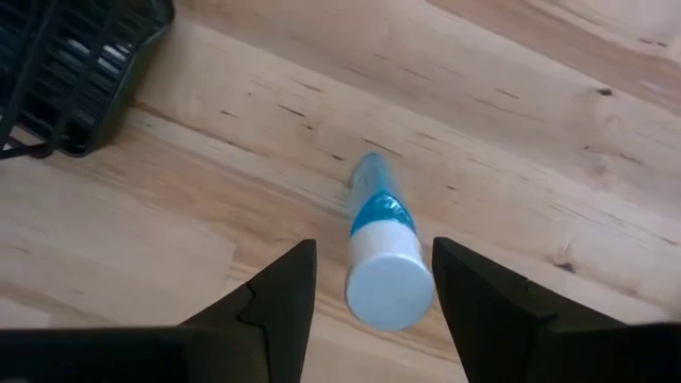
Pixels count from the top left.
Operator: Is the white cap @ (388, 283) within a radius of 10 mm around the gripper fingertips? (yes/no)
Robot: no
